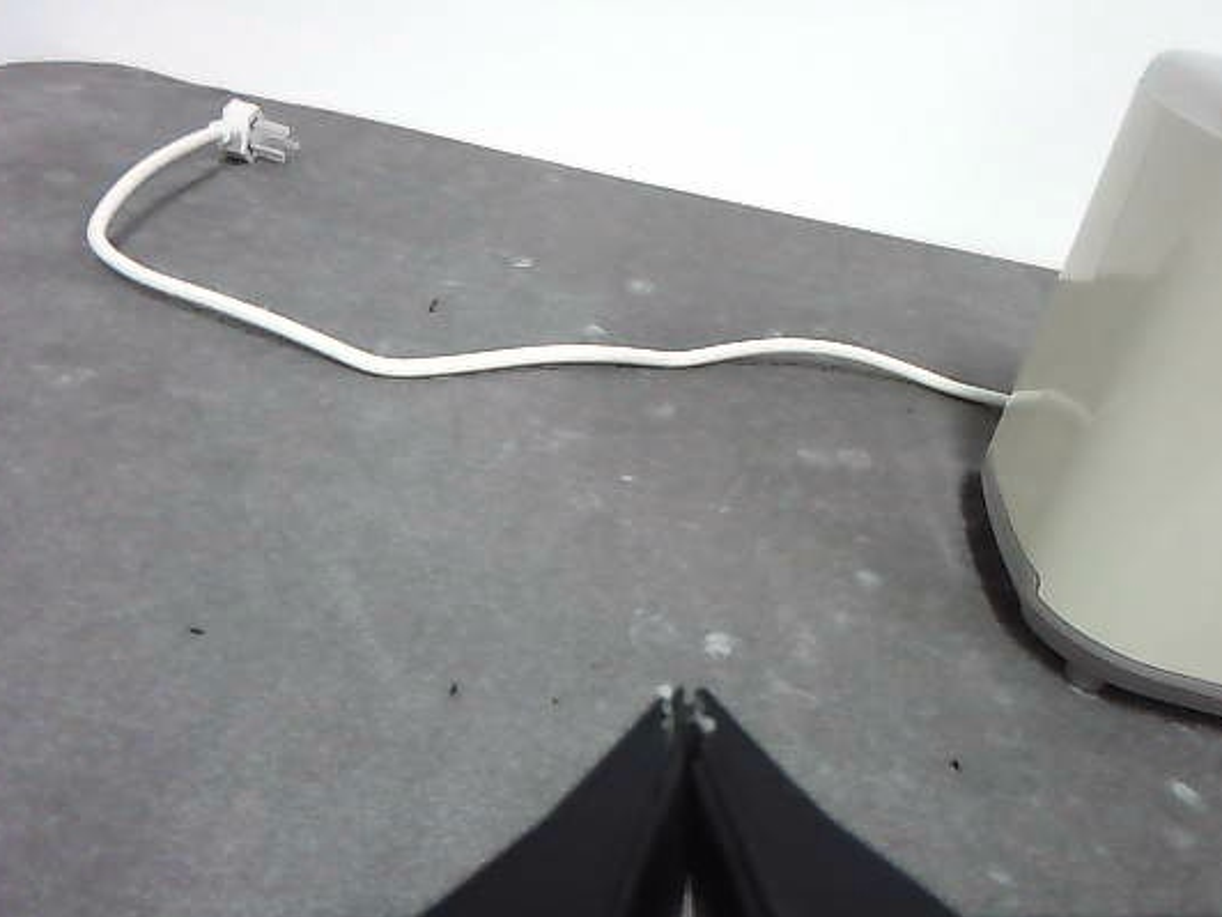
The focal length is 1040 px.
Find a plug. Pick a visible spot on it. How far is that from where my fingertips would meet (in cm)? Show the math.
Where the fingertips would meet: pixel (685, 724), depth ≈ 13.3 cm
Plug: pixel (251, 139), depth ≈ 60.9 cm
Ahead = object depth - fingertip depth = 60.9 - 13.3 = 47.6 cm
Right of the fingertips ≈ -25.2 cm
Down from the fingertips ≈ -24.5 cm
Total distance = √(ahead² + right² + down²) = √(47.6² + (-25.2)² + (-24.5)²) = 59.2 cm
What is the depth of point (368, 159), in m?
0.68
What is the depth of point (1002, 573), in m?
0.41
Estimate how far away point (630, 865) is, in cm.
8.8
